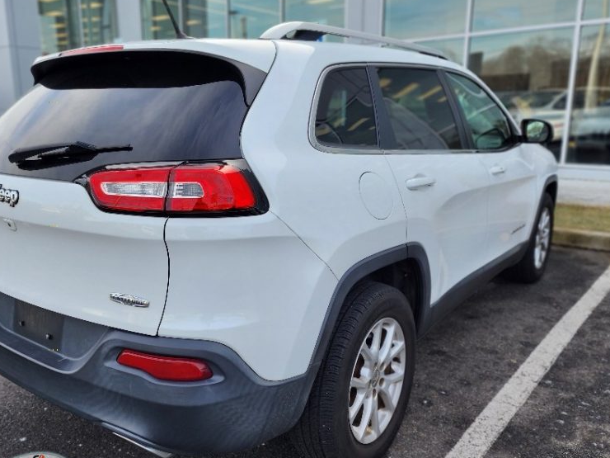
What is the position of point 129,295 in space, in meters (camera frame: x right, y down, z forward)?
(-0.57, 0.21, 1.73)

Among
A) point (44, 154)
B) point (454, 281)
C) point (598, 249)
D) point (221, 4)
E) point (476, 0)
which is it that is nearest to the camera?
point (44, 154)

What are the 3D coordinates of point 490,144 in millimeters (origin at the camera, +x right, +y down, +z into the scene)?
(1245, -572, 3740)

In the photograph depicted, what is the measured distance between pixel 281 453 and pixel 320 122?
145 centimetres

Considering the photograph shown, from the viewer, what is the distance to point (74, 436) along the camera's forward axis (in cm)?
246

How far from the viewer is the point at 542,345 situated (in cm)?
356

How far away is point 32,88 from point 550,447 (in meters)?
2.84

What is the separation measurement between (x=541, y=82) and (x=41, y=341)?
10345 millimetres

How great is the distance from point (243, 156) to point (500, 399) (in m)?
2.01

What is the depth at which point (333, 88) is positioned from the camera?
7.45 feet

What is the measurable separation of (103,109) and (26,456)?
1.55 m

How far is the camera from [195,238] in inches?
64.4

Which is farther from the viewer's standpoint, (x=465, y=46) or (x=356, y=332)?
(x=465, y=46)

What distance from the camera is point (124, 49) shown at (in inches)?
80.8

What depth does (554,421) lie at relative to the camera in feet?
8.82

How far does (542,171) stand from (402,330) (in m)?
2.73

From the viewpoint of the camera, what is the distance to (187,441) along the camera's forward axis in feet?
5.62

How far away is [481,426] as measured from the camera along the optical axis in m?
2.64

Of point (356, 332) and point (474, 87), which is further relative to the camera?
point (474, 87)

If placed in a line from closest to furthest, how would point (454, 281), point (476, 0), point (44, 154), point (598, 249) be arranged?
1. point (44, 154)
2. point (454, 281)
3. point (598, 249)
4. point (476, 0)

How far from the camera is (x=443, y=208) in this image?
2.78 m

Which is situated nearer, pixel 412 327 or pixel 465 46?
pixel 412 327

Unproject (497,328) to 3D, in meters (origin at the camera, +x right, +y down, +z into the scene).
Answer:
(1.33, 0.69, 3.84)
